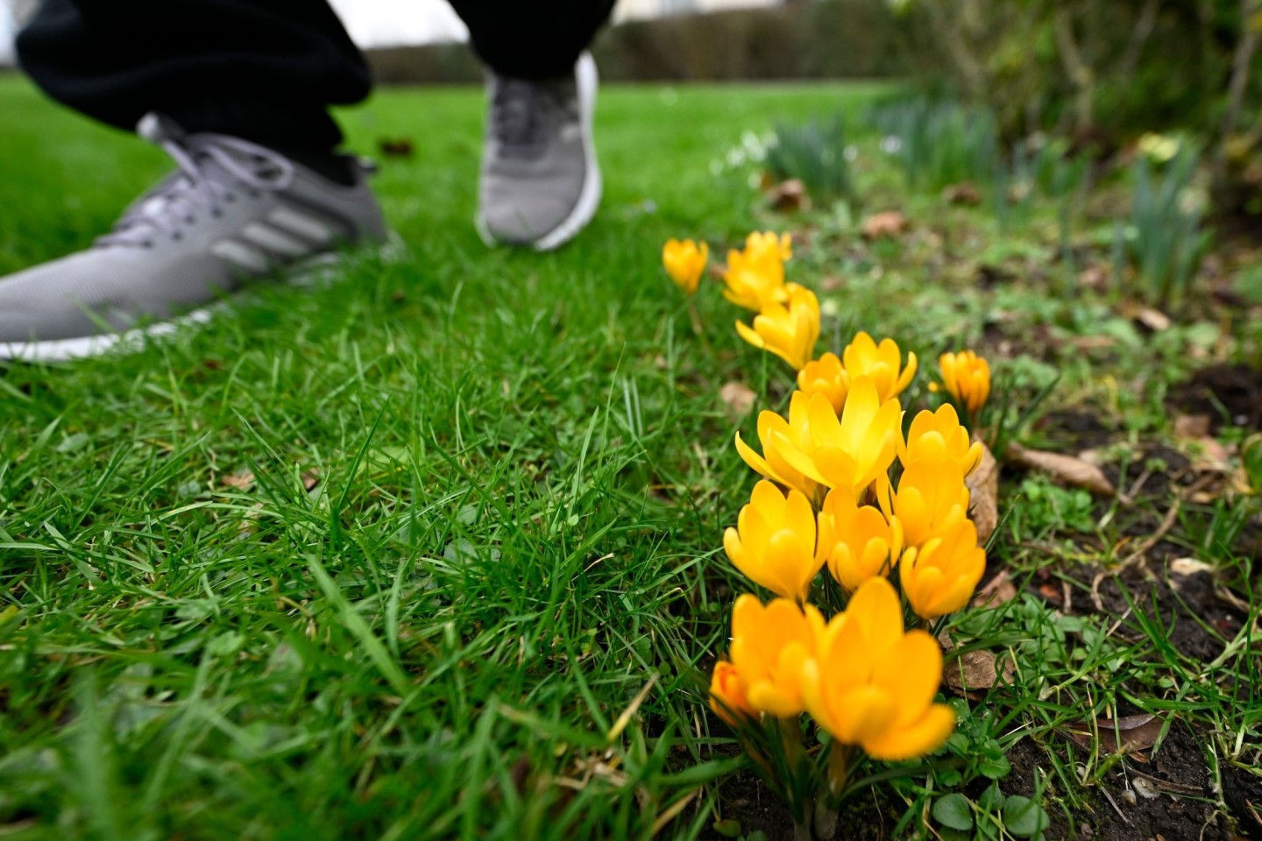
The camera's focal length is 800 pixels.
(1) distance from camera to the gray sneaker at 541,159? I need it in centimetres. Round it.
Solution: 66 centimeters
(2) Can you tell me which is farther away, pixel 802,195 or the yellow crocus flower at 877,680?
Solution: pixel 802,195
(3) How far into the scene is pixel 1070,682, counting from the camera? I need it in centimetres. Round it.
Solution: 31 centimeters
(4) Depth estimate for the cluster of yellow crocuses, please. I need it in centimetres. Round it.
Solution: 26 centimeters
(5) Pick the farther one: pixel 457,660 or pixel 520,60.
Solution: pixel 520,60
